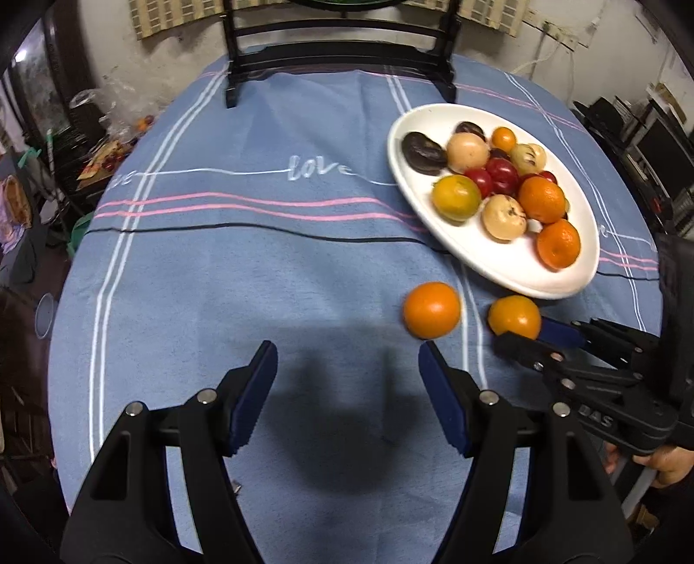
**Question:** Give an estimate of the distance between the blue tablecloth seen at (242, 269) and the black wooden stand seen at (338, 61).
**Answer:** Roughly 14.6 inches in a straight line.

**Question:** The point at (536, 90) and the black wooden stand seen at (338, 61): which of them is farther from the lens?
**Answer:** The more distant is the point at (536, 90).

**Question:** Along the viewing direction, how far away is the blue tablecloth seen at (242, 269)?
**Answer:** That's 7.4 inches.

